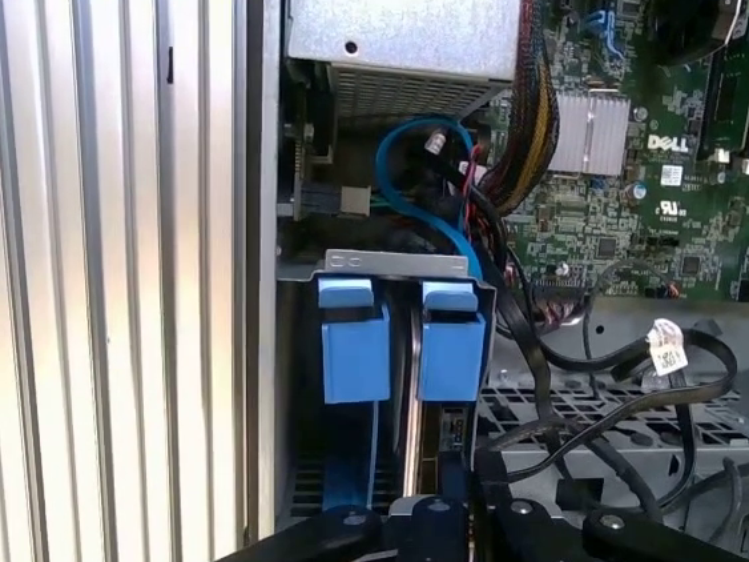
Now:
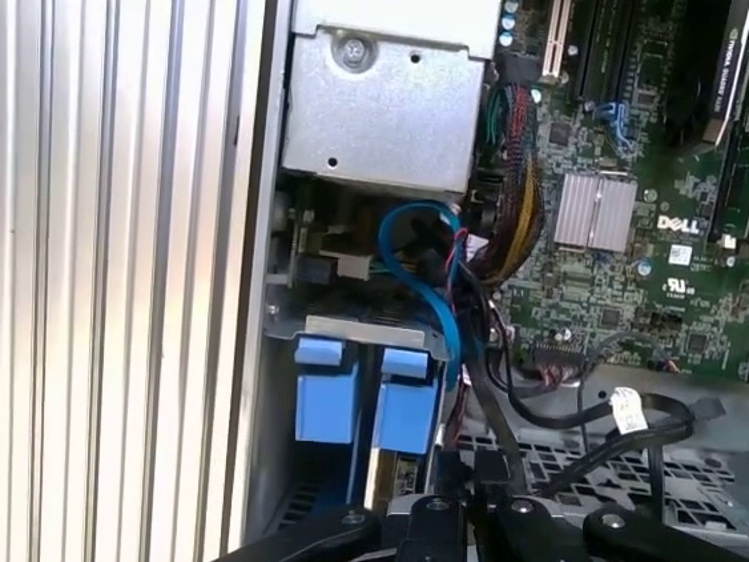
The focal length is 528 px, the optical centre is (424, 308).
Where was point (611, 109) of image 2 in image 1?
[600, 18]
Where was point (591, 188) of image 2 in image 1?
[582, 108]
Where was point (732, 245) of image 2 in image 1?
[726, 159]
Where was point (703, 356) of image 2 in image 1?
[697, 278]
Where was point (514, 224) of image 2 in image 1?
[528, 137]
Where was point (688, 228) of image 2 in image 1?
[678, 146]
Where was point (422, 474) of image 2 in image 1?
[470, 426]
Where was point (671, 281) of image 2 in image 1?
[663, 204]
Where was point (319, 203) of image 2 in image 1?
[315, 119]
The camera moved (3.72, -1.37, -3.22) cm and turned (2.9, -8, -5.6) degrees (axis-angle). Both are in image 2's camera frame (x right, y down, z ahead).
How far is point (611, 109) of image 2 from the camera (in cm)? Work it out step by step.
In image 1: (600, 18)
Lens distortion: small
With the camera's turn undone = (600, 18) rotated by (-2.9, 8, 5.6) degrees = (708, 58)
Shift in x = 708 − 611 = 97 px
Pixels from centre = 708 − 424 = 284 px
Depth = (focal length × move right − pixels from centre × move ahead) ÷ shift = (528 × 3.72 − 284 × (-3.22)) ÷ 97 = (1964.16 − (-914.48)) ÷ 97 = 2878.64 ÷ 97 = 29.7 cm
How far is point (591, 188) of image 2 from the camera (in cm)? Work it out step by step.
In image 1: (582, 108)
Lens distortion: small
With the camera's turn undone = (582, 108) rotated by (-2.9, 8, 5.6) degrees = (681, 148)
Shift in x = 681 − 591 = 90 px
Pixels from centre = 681 − 424 = 257 px
Depth = (focal length × move right − pixels from centre × move ahead) ÷ shift = (528 × 3.72 − 257 × (-3.22)) ÷ 90 = (1964.16 − (-827.54)) ÷ 90 = 2791.7 ÷ 90 = 31.0 cm
